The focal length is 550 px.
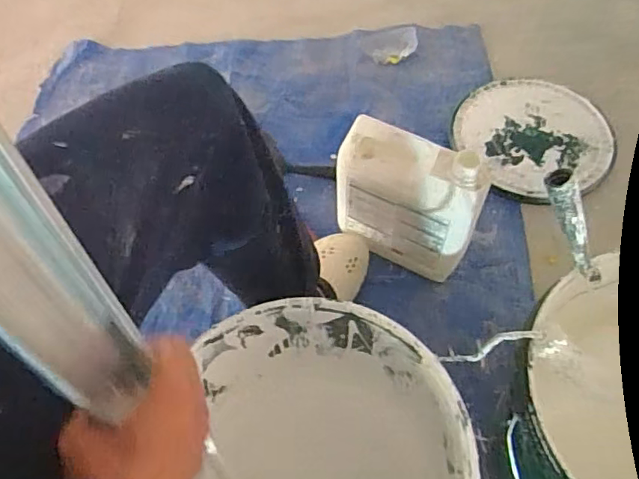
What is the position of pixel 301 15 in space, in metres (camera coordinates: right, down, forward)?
(-0.042, -0.531, 1.298)

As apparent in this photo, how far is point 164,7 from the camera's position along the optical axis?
1.297m

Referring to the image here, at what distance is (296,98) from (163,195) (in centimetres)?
73.6

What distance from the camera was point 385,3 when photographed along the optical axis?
129.3 centimetres

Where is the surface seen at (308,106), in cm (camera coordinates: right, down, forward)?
(-2.2, -27.3, 112.7)

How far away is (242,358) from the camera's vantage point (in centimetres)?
64.8

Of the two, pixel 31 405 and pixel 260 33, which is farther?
pixel 260 33

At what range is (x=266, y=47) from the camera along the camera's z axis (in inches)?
47.98

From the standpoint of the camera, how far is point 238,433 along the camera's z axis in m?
0.632

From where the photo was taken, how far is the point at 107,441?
302 millimetres

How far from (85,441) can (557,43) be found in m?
1.246

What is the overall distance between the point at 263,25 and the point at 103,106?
0.945m

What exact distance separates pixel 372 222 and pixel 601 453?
1.409 ft

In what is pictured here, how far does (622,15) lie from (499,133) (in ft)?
1.650

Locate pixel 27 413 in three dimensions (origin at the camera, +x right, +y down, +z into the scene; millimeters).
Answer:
(-179, 107, 336)

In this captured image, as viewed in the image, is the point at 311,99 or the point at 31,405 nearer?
the point at 31,405

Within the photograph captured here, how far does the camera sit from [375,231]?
34.28 inches

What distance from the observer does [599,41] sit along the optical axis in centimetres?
120.2

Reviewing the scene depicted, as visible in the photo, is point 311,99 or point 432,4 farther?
point 432,4

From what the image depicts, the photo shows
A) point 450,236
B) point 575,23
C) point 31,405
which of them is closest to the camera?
point 31,405

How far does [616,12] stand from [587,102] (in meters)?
0.316

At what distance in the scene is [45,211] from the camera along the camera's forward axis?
218 millimetres

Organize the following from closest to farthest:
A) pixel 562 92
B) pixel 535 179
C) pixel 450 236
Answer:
pixel 450 236, pixel 535 179, pixel 562 92
